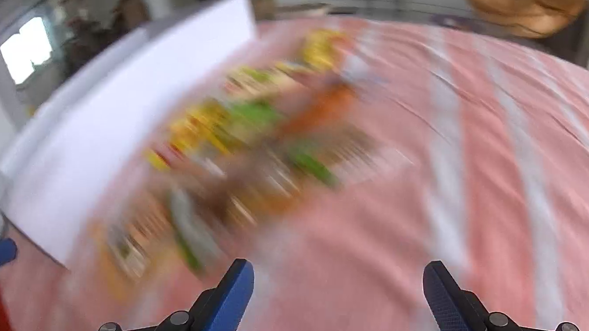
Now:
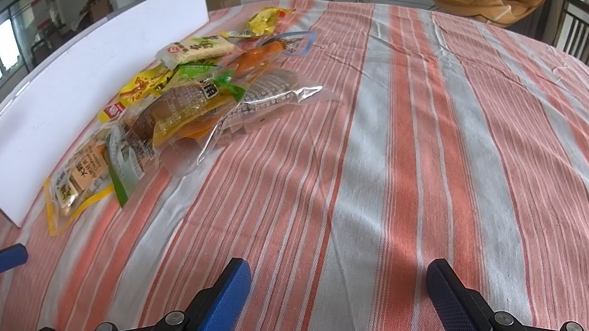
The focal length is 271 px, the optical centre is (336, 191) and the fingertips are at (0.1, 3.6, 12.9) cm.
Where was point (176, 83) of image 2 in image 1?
[237, 129]
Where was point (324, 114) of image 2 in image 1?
[405, 188]
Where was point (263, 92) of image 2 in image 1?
[336, 157]
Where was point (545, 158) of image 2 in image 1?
out of view
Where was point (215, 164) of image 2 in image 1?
[296, 241]
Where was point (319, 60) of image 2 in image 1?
[388, 109]
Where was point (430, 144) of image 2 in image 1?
[501, 224]
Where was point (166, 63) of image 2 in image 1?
[222, 103]
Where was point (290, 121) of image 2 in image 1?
[371, 195]
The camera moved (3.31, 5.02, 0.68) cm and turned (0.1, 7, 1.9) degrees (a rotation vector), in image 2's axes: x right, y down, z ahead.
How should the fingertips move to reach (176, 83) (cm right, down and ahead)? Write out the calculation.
Match in image 1: (237, 129)
Lens distortion: too large to triangulate
Depth by eye ≈ 20.9 cm
Right of the camera ≈ -15.0 cm
Down from the camera ≈ -10.2 cm
Offset = (right, down, depth) - fingertips = (-15.0, -10.2, 20.9) - (0.1, 3.6, 12.9) = (-15.1, -13.8, 8.0) cm
If I closed now, would that point be between the fingertips? no
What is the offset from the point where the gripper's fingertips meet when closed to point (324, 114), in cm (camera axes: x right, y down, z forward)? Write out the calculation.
Match in image 1: (405, 188)
Lens distortion: small
Corrected for the turn = (405, 188) rotated by (-0.1, -7, -1.9) degrees = (371, 187)
Parallax in y = 187 - 114 = 73 px
Pixels from centre = 187 - 191 = -4 px
Depth = (focal length * move down - pixels from centre * move ahead) / parallax = (271 * 5.02 - (-4) * 0.68) / 73 = (1360.42 - (-2.72)) / 73 = 1363.14 / 73 = 18.7 cm
Right of the camera = (x - centre x) * depth / focal length = (324 - 336) * 18.7 / 271 = -0.8 cm
Down from the camera = (y - centre y) * depth / focal length = (114 - 191) * 18.7 / 271 = -5.3 cm
Offset = (right, down, depth) - fingertips = (-0.8, -5.3, 18.7) - (0.1, 3.6, 12.9) = (-0.9, -8.9, 5.8) cm
If I closed now, would that point be between the fingertips? no
